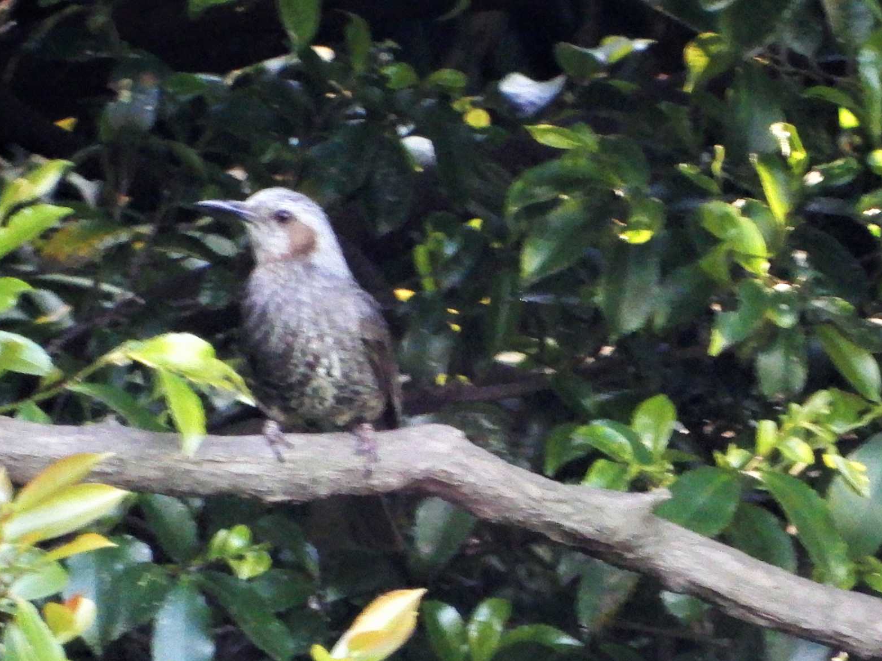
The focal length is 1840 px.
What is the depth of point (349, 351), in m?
1.276
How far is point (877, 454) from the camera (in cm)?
107.3
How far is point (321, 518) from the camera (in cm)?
122.2
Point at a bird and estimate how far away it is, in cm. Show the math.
Pixel: (314, 346)
Endpoints: (269, 190), (376, 546)
Size in the image = sqrt((376 - 269)^2 + (546 - 190)^2) = 372 px
True size ≈ 25.9 cm
Distance = focal length * true size / size in the image = 1840 * 25.9 / 372 = 128.1 cm
